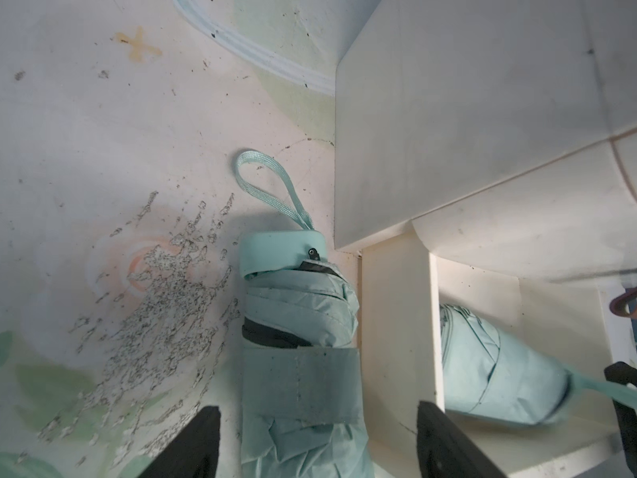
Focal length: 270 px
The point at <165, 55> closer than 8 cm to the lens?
no
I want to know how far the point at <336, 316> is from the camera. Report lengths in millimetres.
about 140 mm
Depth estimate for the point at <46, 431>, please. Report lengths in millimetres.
about 116 mm
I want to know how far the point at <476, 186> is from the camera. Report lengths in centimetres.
about 11.4 cm
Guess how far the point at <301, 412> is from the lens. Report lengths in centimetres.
about 12.2 cm
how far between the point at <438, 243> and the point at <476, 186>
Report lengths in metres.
about 0.033 m
